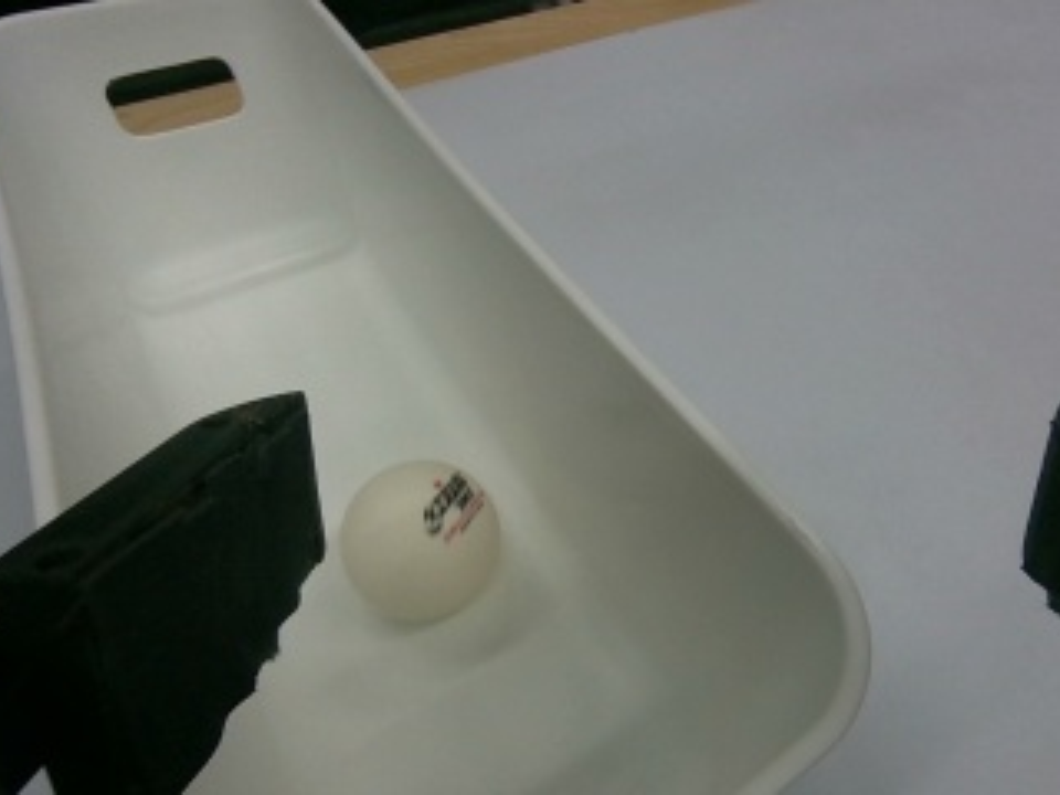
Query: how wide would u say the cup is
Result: I don't see any cup in this image.
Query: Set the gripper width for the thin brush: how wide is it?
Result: I can't answer that: there isn't a thin brush in the photo.
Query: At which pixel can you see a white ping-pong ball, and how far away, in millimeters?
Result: [419, 541], 171 mm
